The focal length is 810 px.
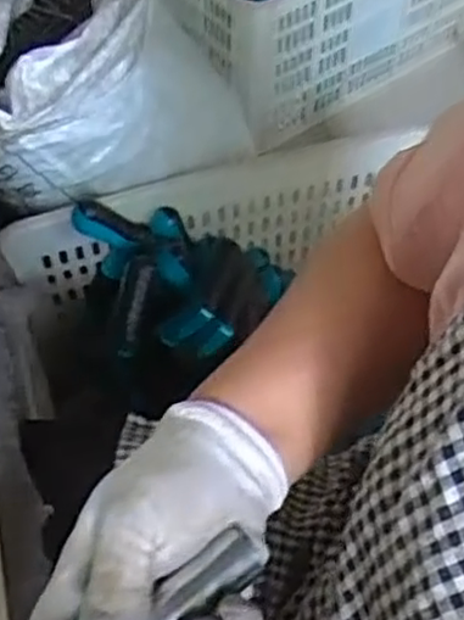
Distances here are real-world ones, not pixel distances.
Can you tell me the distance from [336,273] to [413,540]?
6.65 inches

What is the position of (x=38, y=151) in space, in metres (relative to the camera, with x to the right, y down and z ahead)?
(-0.228, -0.186, 0.939)

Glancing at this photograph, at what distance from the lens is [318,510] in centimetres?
58.3

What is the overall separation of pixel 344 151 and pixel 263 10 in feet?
1.02

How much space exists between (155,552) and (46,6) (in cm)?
84.4

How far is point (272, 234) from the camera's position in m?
1.11

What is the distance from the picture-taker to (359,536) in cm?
35.7

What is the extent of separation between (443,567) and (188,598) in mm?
113

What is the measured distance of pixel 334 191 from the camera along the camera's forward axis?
1.09 m

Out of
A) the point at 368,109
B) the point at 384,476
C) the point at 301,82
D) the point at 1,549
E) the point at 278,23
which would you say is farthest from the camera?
the point at 368,109

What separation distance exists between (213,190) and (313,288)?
1.989ft

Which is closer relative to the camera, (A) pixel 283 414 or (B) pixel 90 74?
(A) pixel 283 414

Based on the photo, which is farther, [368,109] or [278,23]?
[368,109]

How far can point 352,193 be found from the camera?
1.10 meters

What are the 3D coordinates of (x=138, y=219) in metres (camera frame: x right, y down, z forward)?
(-0.117, -0.113, 1.002)

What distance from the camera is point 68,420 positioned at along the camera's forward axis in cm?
103.4

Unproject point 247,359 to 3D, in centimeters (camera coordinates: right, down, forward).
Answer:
(0.8, 2.6, 42.4)

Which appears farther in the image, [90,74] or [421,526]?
[90,74]

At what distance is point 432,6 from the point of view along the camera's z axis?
1.49 m

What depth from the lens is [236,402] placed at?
16.14 inches

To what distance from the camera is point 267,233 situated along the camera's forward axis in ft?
3.62

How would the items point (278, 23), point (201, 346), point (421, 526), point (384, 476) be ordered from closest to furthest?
point (421, 526) → point (384, 476) → point (201, 346) → point (278, 23)

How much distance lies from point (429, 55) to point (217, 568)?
4.710 ft
